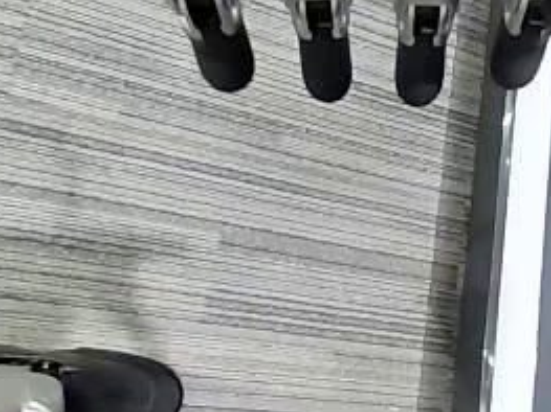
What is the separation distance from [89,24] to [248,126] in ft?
0.555

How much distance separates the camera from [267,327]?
2.204 feet

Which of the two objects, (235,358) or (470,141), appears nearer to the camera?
(235,358)

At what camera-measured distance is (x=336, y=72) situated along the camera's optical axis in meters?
0.204

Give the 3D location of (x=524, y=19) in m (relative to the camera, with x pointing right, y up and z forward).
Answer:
(0.050, 0.038, 0.127)

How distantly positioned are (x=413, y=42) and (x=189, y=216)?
1.723ft

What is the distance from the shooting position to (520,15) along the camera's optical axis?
0.416 feet

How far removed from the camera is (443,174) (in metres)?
0.745

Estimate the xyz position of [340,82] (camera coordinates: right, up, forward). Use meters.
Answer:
(0.021, 0.039, 0.211)

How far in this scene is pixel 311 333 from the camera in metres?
0.682

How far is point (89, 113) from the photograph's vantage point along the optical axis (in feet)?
2.199

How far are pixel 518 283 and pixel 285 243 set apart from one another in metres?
0.244

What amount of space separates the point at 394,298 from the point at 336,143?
0.182m

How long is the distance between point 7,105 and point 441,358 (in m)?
0.493

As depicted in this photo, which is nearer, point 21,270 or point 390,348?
point 21,270

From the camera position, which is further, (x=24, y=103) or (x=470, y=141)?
(x=470, y=141)

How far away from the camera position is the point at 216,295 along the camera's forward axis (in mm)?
666

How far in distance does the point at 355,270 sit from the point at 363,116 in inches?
6.79

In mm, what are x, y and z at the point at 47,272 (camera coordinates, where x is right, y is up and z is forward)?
(-195, -60, 642)

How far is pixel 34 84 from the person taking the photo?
664 millimetres

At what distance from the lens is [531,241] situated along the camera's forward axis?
1.873 feet
